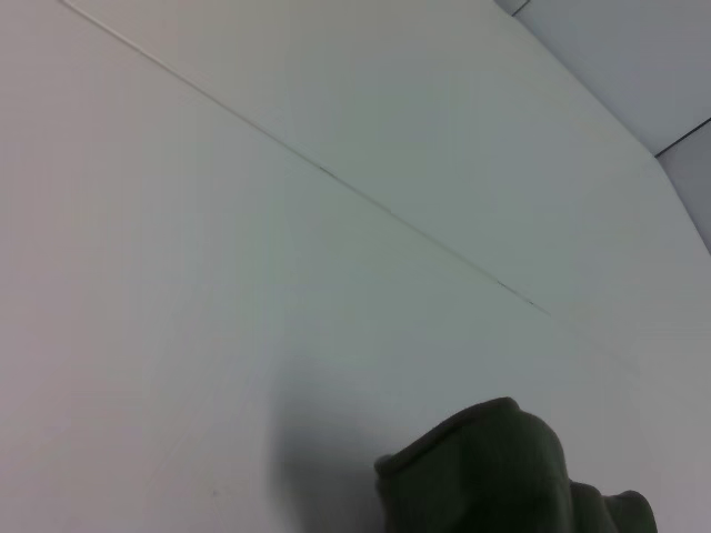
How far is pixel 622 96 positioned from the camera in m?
1.014

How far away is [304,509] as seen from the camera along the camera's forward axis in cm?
21.4

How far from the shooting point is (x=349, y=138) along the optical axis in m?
0.384

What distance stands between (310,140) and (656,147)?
90.7cm

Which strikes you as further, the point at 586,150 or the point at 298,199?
the point at 586,150

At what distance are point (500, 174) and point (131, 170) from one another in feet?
1.155

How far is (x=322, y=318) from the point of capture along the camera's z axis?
0.276 meters

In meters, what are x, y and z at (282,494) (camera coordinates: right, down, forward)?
(-0.020, 0.070, 0.212)

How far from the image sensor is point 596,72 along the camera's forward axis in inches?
38.63

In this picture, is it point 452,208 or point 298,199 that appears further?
point 452,208

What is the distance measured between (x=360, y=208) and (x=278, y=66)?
0.094 m

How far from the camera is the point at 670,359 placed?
0.581 m

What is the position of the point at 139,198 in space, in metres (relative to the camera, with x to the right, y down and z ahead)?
(-0.074, -0.026, 0.242)

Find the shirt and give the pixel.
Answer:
(500, 468)

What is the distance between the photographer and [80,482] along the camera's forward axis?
0.172 meters

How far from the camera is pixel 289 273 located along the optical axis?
0.908ft

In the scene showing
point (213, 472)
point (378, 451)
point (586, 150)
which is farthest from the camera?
point (586, 150)

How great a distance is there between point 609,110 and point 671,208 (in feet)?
0.586
